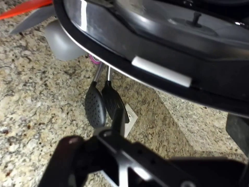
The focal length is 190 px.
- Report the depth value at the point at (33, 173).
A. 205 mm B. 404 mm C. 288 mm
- B. 404 mm
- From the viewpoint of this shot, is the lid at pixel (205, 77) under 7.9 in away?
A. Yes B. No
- A. Yes
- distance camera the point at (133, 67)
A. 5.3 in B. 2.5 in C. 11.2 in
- A. 5.3 in
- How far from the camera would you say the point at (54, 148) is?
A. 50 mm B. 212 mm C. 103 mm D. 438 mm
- D. 438 mm
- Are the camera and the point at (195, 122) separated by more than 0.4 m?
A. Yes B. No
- A. Yes
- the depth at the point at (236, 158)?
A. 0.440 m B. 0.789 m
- B. 0.789 m
